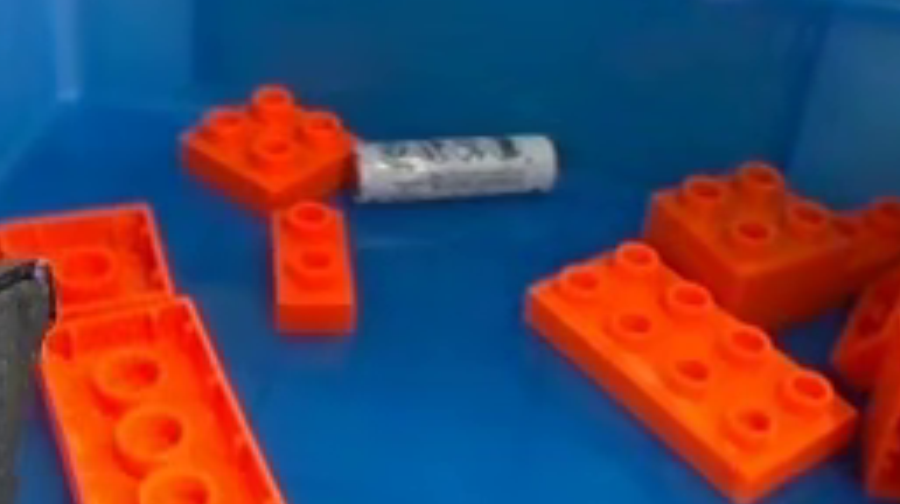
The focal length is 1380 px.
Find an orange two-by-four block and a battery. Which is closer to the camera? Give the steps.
Orange two-by-four block: at (176, 495), depth ≈ 21.8 cm
Battery: at (425, 169), depth ≈ 29.4 cm
Compare the depths: 21.8 < 29.4
Closer to the camera: orange two-by-four block
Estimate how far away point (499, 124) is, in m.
0.309
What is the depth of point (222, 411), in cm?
23.0
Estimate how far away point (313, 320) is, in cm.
26.0
